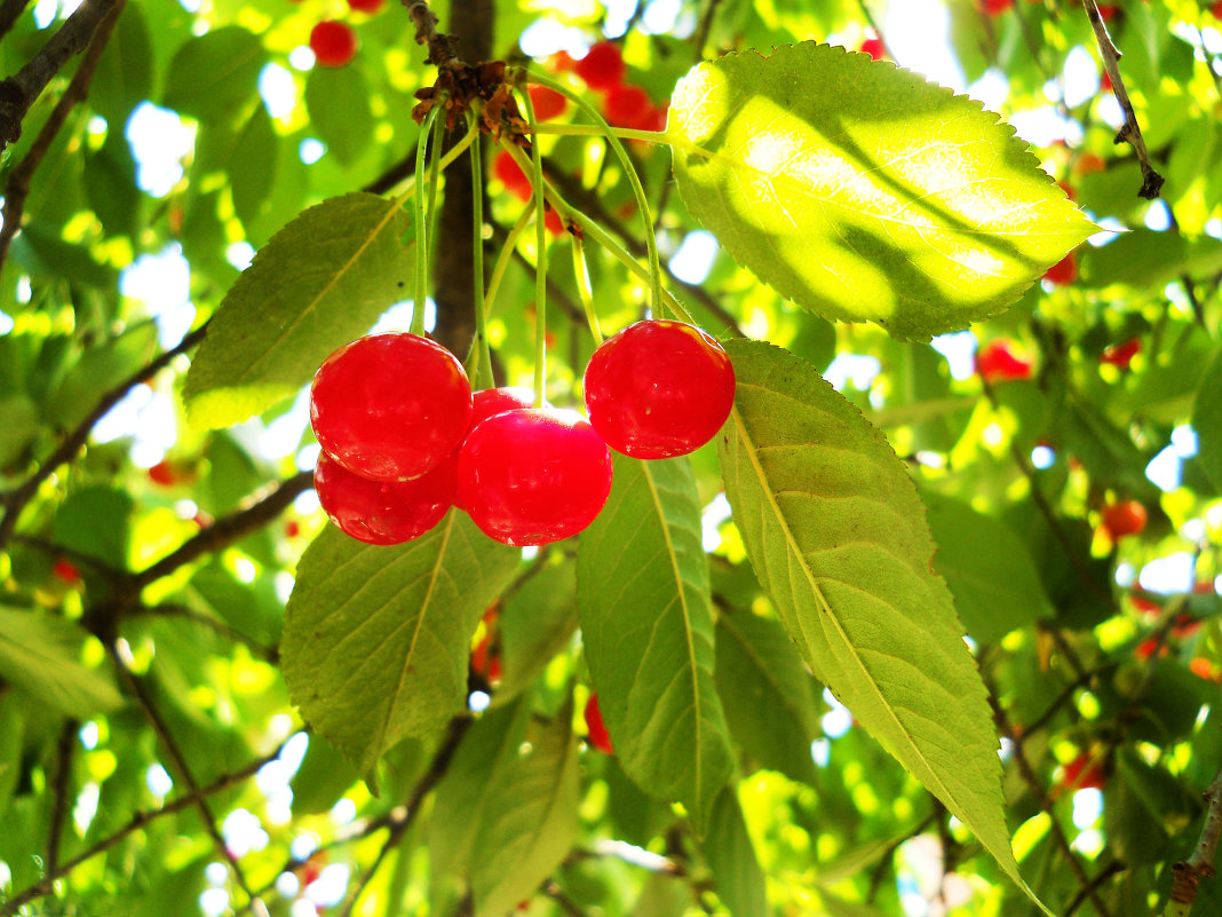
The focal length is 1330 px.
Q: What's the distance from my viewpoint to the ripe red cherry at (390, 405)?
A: 15.5 cm.
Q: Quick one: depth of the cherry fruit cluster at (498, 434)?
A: 16.0 cm.
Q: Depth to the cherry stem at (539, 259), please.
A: 17.6 cm.
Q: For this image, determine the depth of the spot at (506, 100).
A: 18.6 cm.
